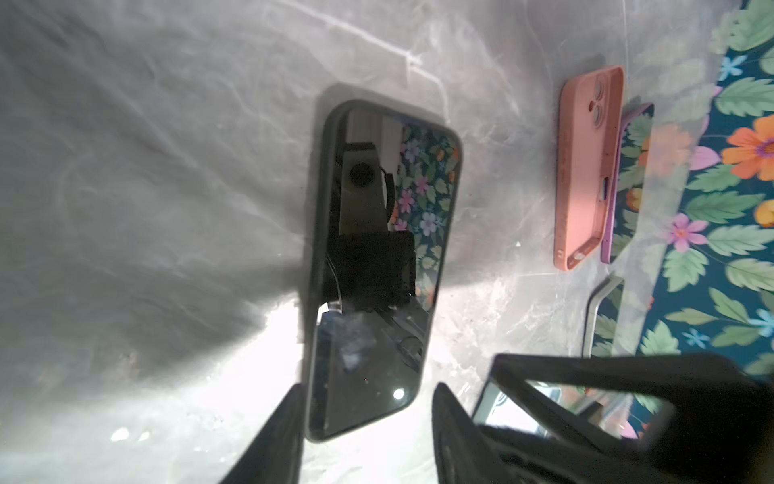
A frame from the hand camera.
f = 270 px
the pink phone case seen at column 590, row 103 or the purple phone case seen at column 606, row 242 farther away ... purple phone case
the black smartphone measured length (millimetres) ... 154
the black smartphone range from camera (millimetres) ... 124
